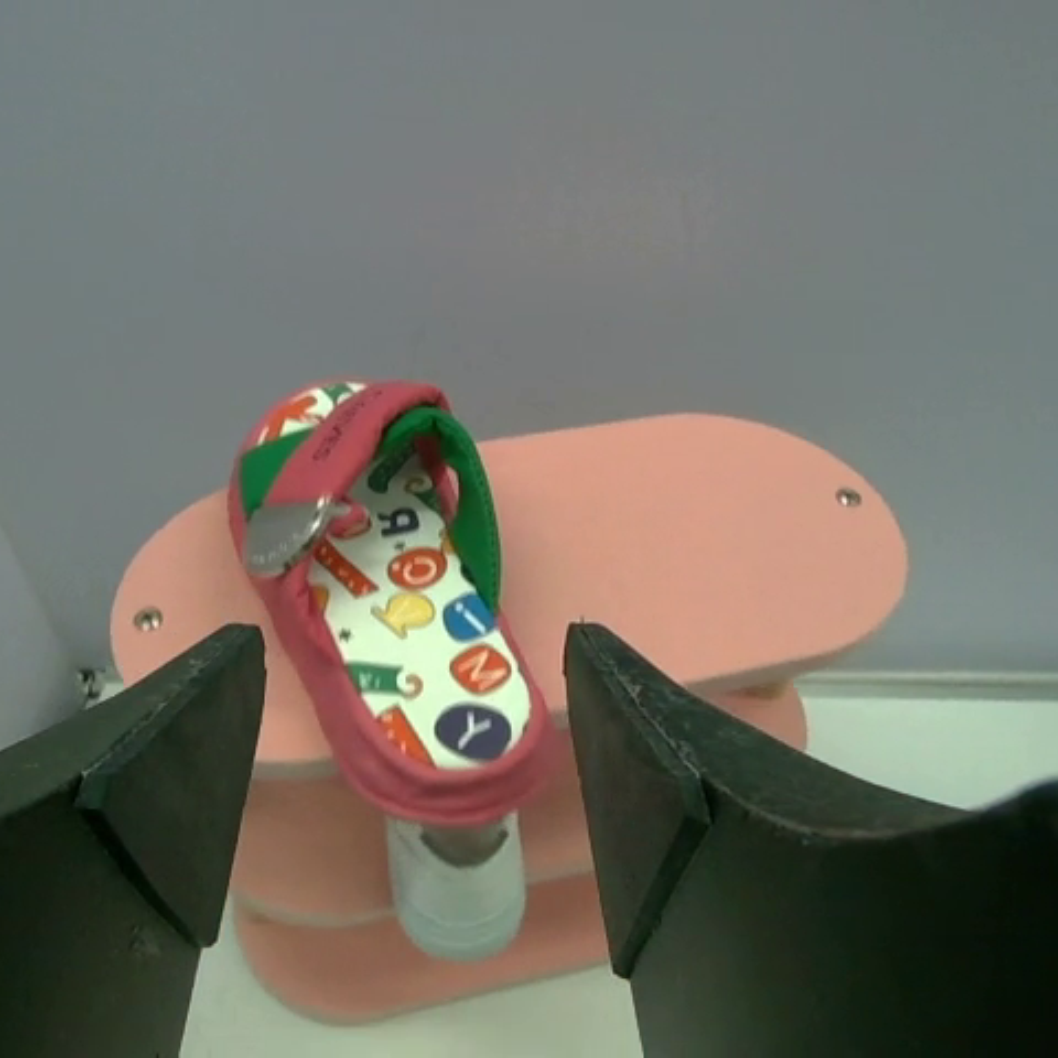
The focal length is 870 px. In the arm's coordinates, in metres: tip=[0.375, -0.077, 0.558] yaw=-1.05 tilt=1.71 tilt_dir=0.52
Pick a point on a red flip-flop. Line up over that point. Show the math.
Red flip-flop: pixel (397, 607)
Where the gripper would land: (414, 1020)
Offset right in the image ≈ -0.010 m
Offset up in the image ≈ 0.142 m
Image right, in the arm's axes = (cos(yaw), sin(yaw)) = (cos(-1.05), sin(-1.05)) = (0.498, -0.867)
Image up, in the arm's axes = (-sin(yaw), cos(yaw)) = (0.867, 0.498)
Move = offset right × image right + offset up × image up = -0.010 × (0.498, -0.867) + 0.142 × (0.867, 0.498) = (0.118, 0.079) m
Goal = tip + move = (0.375, -0.077) + (0.118, 0.079) = (0.493, 0.002) m
Length of the move = √(0.118² + 0.079²) = 0.142 m
Lined up to begin with (within 0.02 m)? 0.142 ≥ 0.02, so no
